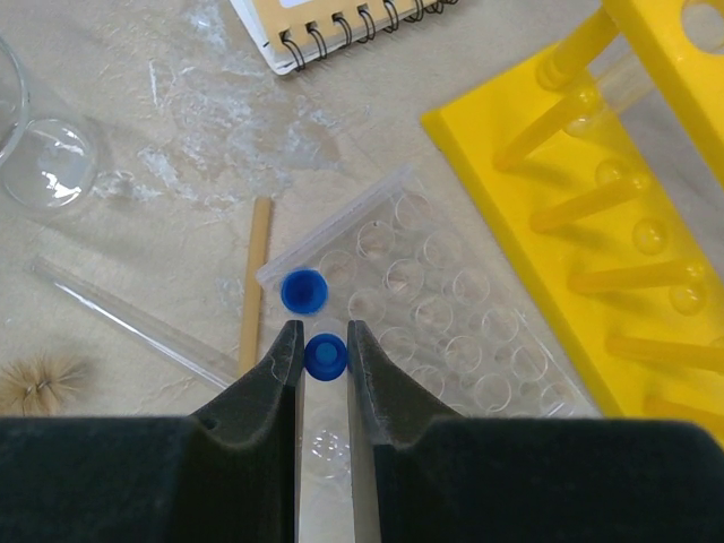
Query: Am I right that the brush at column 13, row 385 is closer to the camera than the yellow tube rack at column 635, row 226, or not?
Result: yep
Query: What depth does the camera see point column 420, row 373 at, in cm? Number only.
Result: 22.6
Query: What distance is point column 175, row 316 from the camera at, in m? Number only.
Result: 0.215
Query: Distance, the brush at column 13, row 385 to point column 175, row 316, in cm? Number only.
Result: 6.8
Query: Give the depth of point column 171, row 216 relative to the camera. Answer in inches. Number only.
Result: 8.6
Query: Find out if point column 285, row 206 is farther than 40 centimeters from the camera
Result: nope
